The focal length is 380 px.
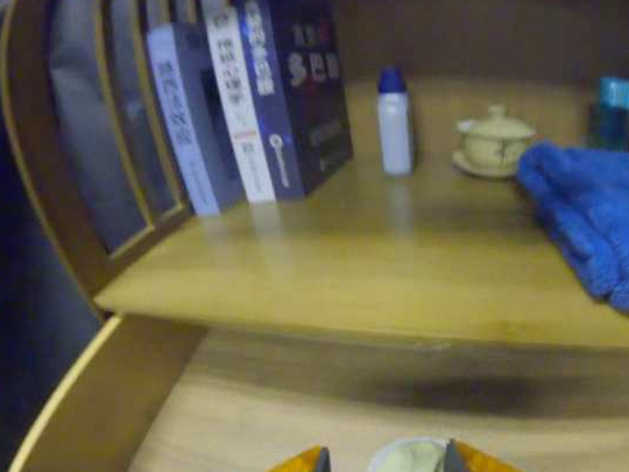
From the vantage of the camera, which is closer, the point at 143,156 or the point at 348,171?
the point at 143,156

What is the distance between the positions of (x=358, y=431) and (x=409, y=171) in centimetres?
29.8

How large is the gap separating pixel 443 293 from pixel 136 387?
257 mm

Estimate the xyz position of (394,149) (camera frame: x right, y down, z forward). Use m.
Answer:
(0.078, -0.105, 0.383)

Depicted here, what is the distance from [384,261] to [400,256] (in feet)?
0.039

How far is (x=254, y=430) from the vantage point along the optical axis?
255 mm

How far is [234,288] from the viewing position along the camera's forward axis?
0.253 metres

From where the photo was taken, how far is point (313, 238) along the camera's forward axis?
11.86 inches

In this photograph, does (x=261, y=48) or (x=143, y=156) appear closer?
(x=261, y=48)

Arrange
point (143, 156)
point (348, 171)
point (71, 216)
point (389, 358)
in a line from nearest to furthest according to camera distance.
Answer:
point (71, 216) → point (389, 358) → point (143, 156) → point (348, 171)

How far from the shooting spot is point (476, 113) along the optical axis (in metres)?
0.422

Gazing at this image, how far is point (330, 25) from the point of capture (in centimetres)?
39.5

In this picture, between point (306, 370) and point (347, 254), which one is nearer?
point (347, 254)

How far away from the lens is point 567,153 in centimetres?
25.7

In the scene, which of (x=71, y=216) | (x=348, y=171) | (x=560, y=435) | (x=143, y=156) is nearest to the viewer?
(x=560, y=435)

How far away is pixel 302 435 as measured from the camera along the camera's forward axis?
0.800 ft

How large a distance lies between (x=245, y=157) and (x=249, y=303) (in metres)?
0.202

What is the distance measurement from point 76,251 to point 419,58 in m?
0.425

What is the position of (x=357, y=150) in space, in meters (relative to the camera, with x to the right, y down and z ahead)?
(0.052, -0.131, 0.496)

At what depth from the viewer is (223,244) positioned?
12.71 inches

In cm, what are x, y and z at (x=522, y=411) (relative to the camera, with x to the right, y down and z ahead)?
(15.1, 14.4, 22.0)

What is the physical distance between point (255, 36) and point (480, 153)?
250 mm

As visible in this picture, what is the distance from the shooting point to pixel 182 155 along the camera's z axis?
1.201 feet
